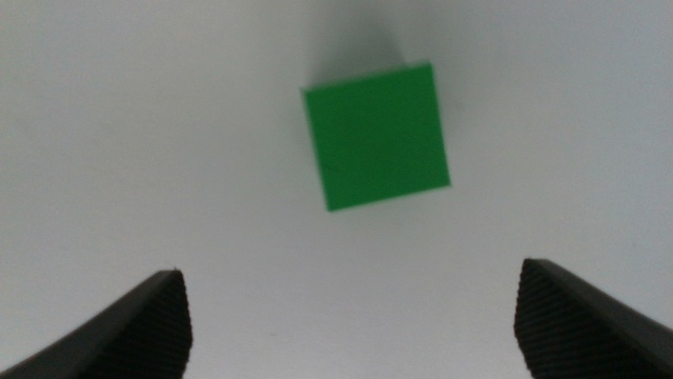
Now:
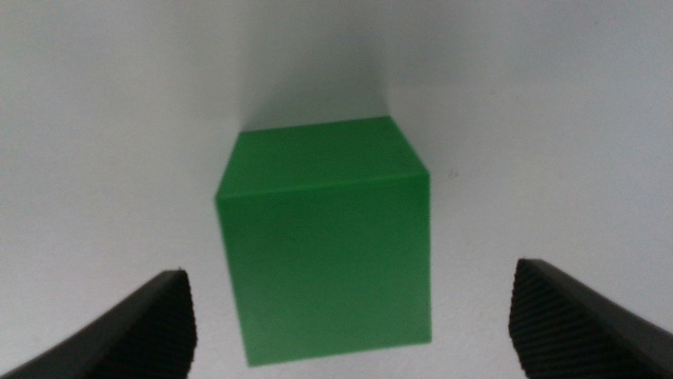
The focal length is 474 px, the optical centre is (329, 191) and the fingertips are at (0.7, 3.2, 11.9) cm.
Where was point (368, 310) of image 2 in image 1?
[405, 162]
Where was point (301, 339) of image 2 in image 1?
[362, 188]
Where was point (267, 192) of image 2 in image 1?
[333, 87]
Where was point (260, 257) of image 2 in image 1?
[333, 132]
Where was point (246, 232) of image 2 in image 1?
[324, 116]
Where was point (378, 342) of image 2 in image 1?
[415, 186]
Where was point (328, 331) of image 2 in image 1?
[380, 180]
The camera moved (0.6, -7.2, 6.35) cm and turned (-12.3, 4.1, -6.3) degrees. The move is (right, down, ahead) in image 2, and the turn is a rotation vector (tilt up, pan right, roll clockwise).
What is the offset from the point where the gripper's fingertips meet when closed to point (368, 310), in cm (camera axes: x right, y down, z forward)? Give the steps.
Same point in image 1: (405, 162)
Lens distortion: small
Without the rotation = (405, 162) rotated by (12.3, -4.1, 6.3) degrees = (381, 65)
Shift in y = 65 - 310 = -245 px
Pixels from centre = 65 - 191 = -126 px
Depth = (focal length * move down - pixels from centre * move ahead) / shift = (474 * (-7.2) - (-126) * 6.35) / (-245) = (-3412.8 - (-800.1)) / (-245) = -2612.7 / (-245) = 10.7 cm
Right of the camera = (x - centre x) * depth / focal length = (368 - 329) * 10.7 / 474 = 0.9 cm
Down from the camera = (y - centre y) * depth / focal length = (310 - 191) * 10.7 / 474 = 2.7 cm
Offset = (right, down, depth) - fingertips = (0.9, 2.7, 10.7) - (0.7, 3.2, 11.9) = (0.2, -0.5, -1.2) cm
Between the fingers? yes
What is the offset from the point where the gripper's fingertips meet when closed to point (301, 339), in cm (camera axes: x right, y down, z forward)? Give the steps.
Same point in image 1: (362, 188)
Lens distortion: small
Without the rotation = (362, 188) rotated by (12.3, -4.1, 6.3) degrees = (334, 87)
Shift in y = 87 - 339 = -252 px
Pixels from centre = 87 - 191 = -104 px
Depth = (focal length * move down - pixels from centre * move ahead) / shift = (474 * (-7.2) - (-104) * 6.35) / (-252) = (-3412.8 - (-660.4)) / (-252) = -2752.4 / (-252) = 10.9 cm
Right of the camera = (x - centre x) * depth / focal length = (301 - 329) * 10.9 / 474 = -0.6 cm
Down from the camera = (y - centre y) * depth / focal length = (339 - 191) * 10.9 / 474 = 3.4 cm
Offset = (right, down, depth) - fingertips = (-0.6, 3.4, 10.9) - (0.7, 3.2, 11.9) = (-1.3, 0.2, -1.0) cm
Between the fingers? yes
